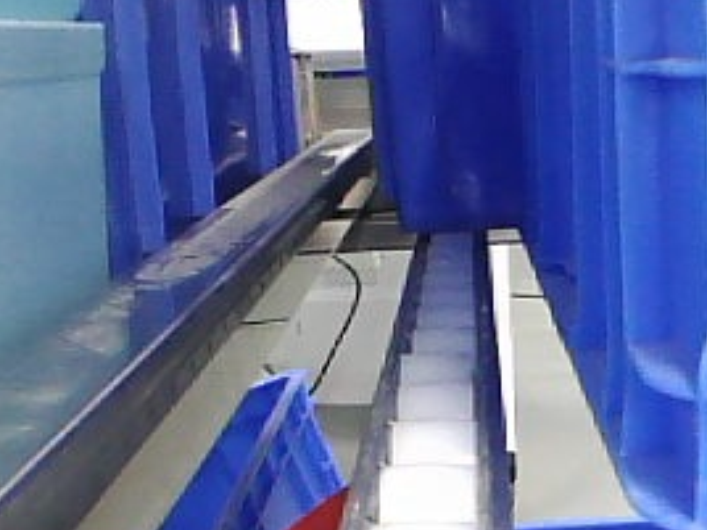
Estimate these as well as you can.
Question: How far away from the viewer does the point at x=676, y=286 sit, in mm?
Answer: 244 mm

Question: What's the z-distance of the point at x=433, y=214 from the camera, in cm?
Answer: 67.9 cm

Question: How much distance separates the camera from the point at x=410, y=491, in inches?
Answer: 11.8 in

